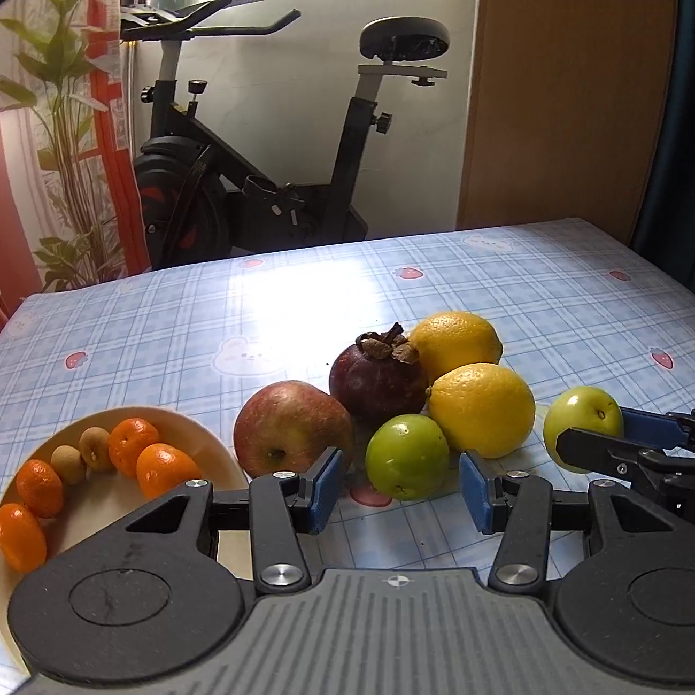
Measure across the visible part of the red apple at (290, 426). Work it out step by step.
Physical size ≈ 6.2 cm
Edges: (233, 432), (350, 420)
Size in the image = sqrt((350 - 233)^2 + (432 - 420)^2) = 118 px
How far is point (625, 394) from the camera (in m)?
0.289
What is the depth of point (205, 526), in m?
0.075
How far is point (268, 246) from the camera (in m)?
1.075
